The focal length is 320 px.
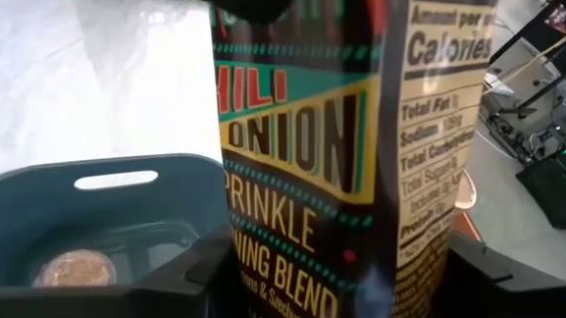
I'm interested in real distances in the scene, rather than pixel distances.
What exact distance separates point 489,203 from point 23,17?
217.3 centimetres

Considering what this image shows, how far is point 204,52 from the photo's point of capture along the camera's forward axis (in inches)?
16.52

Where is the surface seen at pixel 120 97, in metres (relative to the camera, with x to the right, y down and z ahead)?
(-0.165, -0.062, 0.329)

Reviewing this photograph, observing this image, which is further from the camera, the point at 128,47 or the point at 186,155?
the point at 128,47

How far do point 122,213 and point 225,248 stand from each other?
0.198 meters

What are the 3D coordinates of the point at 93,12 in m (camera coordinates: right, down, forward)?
(-0.223, -0.173, 0.384)

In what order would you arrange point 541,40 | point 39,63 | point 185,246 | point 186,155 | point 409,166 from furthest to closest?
point 541,40 → point 39,63 → point 185,246 → point 186,155 → point 409,166

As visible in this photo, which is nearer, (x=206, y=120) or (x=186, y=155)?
(x=186, y=155)

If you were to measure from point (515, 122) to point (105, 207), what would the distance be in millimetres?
2900

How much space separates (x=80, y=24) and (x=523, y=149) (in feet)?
8.823

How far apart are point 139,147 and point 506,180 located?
2430mm

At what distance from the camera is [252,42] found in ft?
0.187

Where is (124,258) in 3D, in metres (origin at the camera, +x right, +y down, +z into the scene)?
(-0.119, 0.075, 0.241)

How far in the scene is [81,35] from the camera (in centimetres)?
35.7

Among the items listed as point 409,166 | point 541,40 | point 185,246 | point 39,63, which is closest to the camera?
point 409,166

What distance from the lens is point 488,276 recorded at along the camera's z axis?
0.059 metres

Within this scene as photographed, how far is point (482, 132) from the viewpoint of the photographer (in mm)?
2319

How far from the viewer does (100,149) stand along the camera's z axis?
28.9cm

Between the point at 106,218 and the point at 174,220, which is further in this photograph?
the point at 174,220

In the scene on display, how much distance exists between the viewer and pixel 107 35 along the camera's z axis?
14.61 inches

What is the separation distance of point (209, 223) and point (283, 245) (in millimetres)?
200

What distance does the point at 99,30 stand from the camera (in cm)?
37.1

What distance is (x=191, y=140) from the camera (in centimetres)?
33.2
